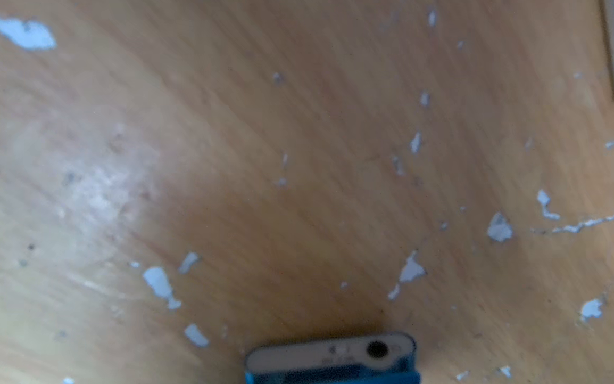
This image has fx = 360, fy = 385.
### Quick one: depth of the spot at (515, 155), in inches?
3.3 inches

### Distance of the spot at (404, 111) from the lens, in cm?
7.6 centimetres

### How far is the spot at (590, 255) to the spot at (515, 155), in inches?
1.7 inches

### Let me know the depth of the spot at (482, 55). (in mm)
75 millimetres

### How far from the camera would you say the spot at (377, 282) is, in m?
0.089 metres

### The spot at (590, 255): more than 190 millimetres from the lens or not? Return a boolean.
false

